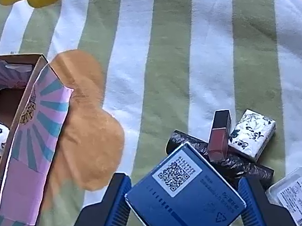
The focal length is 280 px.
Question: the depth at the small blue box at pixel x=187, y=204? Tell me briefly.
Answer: 10.5 cm from the camera.

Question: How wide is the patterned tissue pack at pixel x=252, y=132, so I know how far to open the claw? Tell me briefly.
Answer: The patterned tissue pack at pixel x=252, y=132: about 5.0 cm.

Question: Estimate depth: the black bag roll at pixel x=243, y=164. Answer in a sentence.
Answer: It's roughly 35.6 cm from the lens.

